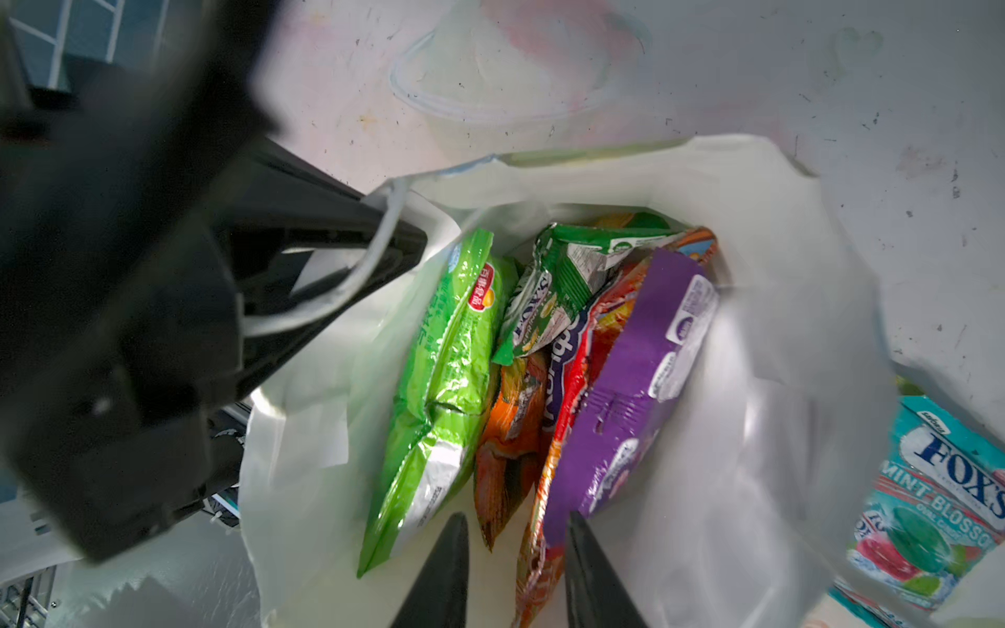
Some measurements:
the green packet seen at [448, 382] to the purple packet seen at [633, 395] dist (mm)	88
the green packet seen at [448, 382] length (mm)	160
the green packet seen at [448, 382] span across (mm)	50
